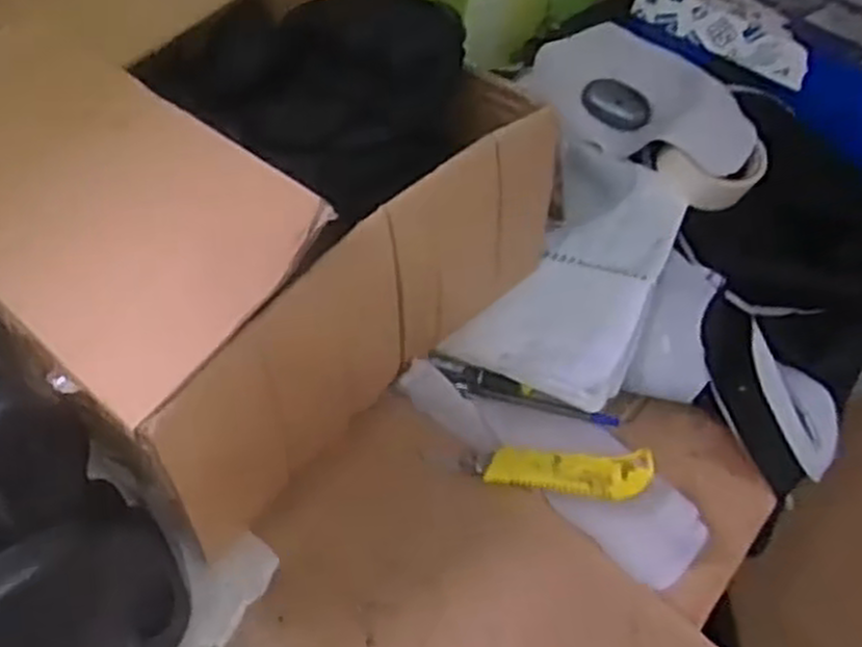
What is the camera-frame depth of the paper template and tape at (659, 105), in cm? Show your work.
Edge pixels: (534, 57), (765, 172)
True span across the view: about 27.0 cm
Span in pixels = sqrt((765 - 534)^2 + (172 - 57)^2) = 258 px
Focal length: about 830 px
Depth = focal length * true span / span in pixels = 830 * 27.0 / 258 = 86.9 cm
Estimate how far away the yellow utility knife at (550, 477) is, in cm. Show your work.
Edge pixels: (472, 471), (655, 476)
True span across the view: about 14.6 cm
Span in pixels = sqrt((655 - 472)^2 + (476 - 471)^2) = 183 px
Depth = focal length * true span / span in pixels = 830 * 14.6 / 183 = 66.2 cm
